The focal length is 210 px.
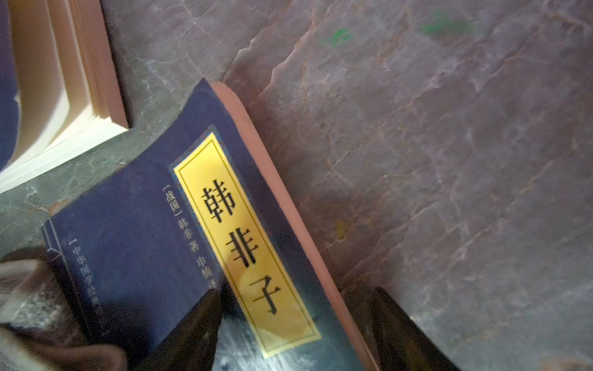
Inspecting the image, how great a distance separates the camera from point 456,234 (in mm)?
98

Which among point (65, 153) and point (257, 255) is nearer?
point (257, 255)

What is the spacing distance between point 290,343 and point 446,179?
95 millimetres

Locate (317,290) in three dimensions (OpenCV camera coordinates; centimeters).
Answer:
(0.7, 3.5, 7.6)

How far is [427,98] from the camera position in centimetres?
10.4

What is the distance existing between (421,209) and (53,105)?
0.18 m

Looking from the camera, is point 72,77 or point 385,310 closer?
point 385,310

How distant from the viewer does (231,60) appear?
0.12 metres

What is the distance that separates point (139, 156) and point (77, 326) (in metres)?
0.09

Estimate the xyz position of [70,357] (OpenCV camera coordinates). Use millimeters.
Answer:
(-106, 75, 98)

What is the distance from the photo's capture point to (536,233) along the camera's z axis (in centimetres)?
9.4

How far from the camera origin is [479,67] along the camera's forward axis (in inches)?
3.99

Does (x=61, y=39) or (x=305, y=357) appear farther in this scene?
(x=61, y=39)

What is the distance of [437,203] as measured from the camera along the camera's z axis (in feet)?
0.33

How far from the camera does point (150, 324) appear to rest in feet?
0.33

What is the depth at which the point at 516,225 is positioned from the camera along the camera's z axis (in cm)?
9.5

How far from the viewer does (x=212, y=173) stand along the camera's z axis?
0.09 m

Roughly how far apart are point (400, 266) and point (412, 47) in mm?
100

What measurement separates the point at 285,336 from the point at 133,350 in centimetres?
8.0

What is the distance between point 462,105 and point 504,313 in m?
0.09

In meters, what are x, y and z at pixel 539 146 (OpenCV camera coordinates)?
(0.110, -0.016, 0.096)
